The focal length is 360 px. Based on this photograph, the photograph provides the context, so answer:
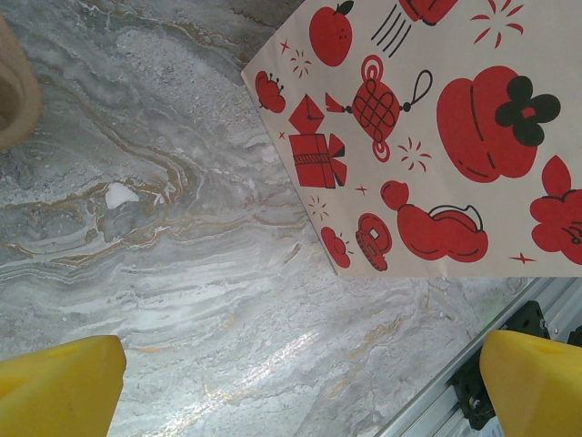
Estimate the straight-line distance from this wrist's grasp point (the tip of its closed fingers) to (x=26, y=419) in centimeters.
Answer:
5.8

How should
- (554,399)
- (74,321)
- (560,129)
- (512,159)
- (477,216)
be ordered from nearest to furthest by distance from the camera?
(554,399) < (560,129) < (512,159) < (477,216) < (74,321)

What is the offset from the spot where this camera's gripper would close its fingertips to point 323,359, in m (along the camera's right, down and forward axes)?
(0.024, 0.093, 0.232)

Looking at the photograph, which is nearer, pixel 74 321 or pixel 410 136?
pixel 410 136

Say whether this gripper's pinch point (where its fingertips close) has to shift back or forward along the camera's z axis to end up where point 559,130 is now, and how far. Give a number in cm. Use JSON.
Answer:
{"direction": "forward", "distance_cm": 6.2}

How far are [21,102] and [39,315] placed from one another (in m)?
0.130

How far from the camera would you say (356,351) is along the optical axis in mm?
344

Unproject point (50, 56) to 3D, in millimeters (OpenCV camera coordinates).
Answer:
(-171, -113, 246)

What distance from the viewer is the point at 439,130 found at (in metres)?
0.198

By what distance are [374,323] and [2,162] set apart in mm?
330

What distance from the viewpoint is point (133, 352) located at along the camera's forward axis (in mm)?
249

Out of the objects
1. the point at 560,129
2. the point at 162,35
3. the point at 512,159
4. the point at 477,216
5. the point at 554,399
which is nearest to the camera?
the point at 554,399

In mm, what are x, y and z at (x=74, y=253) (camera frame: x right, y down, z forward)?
(-150, 23, 239)

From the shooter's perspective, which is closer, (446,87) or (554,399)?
(554,399)

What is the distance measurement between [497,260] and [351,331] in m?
0.174

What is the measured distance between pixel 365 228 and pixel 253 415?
0.577ft

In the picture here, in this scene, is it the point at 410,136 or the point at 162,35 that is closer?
the point at 410,136

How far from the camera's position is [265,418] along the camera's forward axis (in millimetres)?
291

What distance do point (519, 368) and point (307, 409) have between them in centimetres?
27.1

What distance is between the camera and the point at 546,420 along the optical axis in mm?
71

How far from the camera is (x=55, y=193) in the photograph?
0.781 feet

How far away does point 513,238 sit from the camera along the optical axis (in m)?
0.192

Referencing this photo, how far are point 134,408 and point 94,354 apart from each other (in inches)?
7.97

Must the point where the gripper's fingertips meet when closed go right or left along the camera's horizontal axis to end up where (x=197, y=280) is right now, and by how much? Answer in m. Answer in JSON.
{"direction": "left", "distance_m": 0.077}

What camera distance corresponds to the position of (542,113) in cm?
15.7

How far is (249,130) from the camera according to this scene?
316 millimetres

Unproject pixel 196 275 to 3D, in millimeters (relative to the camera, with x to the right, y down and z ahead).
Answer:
(-77, 44, 278)
